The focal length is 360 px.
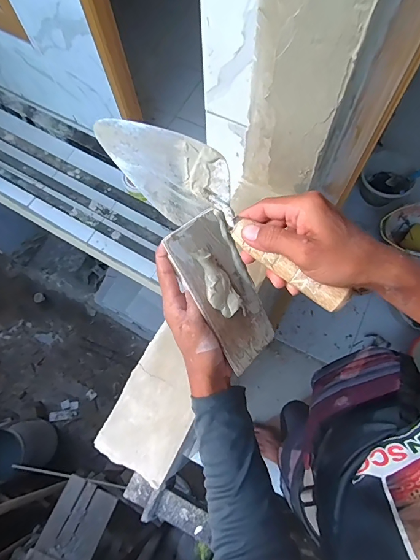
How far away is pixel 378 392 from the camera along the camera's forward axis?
550 mm

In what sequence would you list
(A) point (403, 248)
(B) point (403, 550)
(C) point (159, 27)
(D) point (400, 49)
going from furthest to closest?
(C) point (159, 27)
(A) point (403, 248)
(D) point (400, 49)
(B) point (403, 550)

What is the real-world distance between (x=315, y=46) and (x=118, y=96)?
1.575 metres

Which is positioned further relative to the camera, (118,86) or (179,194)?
(118,86)

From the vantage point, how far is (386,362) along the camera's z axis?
0.587m

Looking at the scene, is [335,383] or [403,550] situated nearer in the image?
[403,550]

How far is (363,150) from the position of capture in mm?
491

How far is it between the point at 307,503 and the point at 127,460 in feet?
0.964

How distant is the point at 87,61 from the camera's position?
1.620m

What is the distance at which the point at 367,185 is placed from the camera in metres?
1.596

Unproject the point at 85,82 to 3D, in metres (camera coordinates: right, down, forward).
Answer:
(-0.595, -0.942, 1.757)

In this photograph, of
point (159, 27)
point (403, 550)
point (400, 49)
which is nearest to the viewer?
point (403, 550)

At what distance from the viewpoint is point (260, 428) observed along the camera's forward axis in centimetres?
135.3

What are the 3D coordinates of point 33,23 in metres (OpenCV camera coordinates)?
(-0.749, -1.092, 1.579)

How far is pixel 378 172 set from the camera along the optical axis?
1703mm

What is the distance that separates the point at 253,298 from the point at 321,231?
146 mm

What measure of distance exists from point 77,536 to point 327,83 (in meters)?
2.836

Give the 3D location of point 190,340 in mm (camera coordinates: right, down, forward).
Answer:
(-21, 64, 373)

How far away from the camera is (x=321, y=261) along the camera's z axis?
30.3cm

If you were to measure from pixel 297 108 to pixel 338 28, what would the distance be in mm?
97

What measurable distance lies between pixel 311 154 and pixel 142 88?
1.972 metres

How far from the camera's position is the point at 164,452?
440mm

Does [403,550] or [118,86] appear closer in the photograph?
[403,550]
